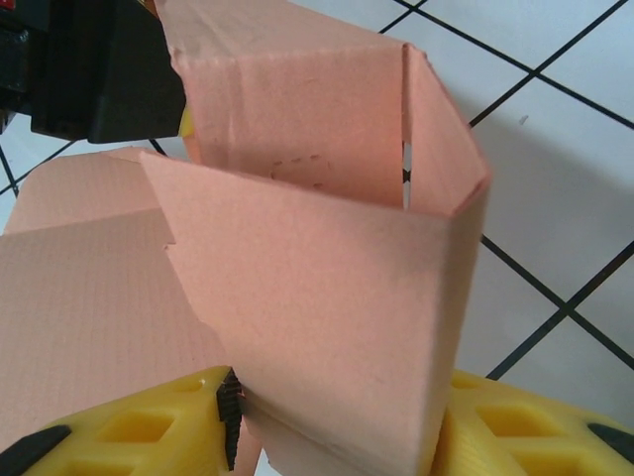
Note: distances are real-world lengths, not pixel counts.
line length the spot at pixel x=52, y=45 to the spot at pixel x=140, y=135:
4.2 centimeters.
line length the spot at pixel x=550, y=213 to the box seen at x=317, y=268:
17.6 centimeters.
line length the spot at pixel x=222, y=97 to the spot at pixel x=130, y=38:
10.7 centimeters.
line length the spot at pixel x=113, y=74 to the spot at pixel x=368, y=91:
12.1 centimeters.
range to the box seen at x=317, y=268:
5.6 centimeters.
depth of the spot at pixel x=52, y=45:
13.9 centimeters.
